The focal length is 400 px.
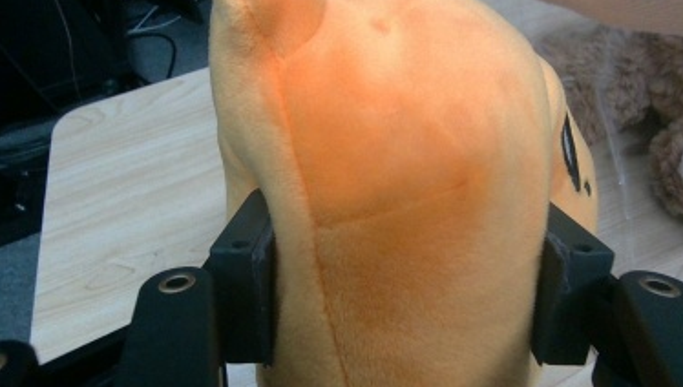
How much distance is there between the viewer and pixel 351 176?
0.07 meters

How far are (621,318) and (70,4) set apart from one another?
1.38m

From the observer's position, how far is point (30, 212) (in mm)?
1086

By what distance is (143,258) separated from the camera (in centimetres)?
26.8

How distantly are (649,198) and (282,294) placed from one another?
10.49 inches

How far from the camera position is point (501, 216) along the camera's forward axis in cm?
7.1

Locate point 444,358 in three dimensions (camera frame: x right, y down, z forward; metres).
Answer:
(0.020, 0.031, 0.074)

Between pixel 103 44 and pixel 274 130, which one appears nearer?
pixel 274 130

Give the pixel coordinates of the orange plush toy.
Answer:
[399,207]

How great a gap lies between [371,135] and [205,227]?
23.1 cm

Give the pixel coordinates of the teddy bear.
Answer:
(682,145)

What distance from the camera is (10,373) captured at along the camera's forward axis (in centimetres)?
5.6

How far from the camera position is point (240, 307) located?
7.4 cm

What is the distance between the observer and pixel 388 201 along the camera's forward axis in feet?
0.23

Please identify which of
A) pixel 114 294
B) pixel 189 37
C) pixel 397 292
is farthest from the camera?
pixel 189 37

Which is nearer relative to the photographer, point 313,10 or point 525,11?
point 313,10

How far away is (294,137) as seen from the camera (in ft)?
0.23

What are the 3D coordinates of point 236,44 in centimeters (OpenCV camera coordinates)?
(-1.9, -2.7, 7.2)

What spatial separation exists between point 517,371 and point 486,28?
0.07 m
